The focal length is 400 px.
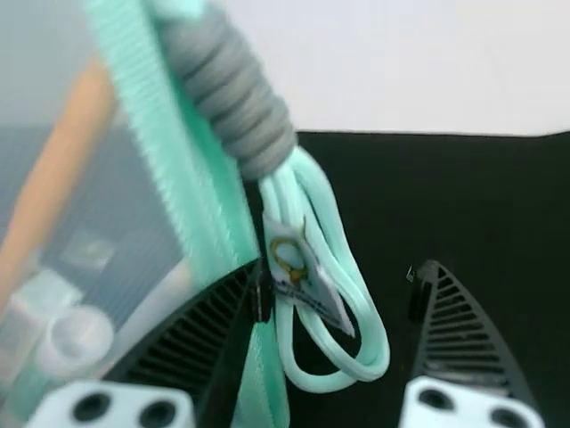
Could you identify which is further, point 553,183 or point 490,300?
point 553,183

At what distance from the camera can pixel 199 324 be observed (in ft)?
0.335

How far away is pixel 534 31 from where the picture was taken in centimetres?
29.7

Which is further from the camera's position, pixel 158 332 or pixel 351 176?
pixel 351 176

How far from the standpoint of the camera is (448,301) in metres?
0.108

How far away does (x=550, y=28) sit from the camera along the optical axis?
0.293 metres

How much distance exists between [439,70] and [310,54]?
11.0 centimetres

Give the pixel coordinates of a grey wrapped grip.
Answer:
(232, 89)

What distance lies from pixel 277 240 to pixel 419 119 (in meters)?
0.277

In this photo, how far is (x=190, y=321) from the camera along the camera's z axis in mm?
100

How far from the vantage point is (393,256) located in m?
0.266

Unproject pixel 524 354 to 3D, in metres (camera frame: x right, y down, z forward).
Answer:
(0.115, 0.070, 0.202)

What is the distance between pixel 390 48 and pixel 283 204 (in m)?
0.260

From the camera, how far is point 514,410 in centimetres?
7.2

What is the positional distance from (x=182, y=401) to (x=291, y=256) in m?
0.063

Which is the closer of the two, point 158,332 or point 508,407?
point 508,407

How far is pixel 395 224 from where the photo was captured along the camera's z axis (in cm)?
28.9

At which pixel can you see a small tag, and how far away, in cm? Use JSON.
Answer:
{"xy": [298, 267], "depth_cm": 13.2}

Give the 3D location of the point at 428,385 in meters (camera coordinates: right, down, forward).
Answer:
(0.026, 0.033, 0.078)
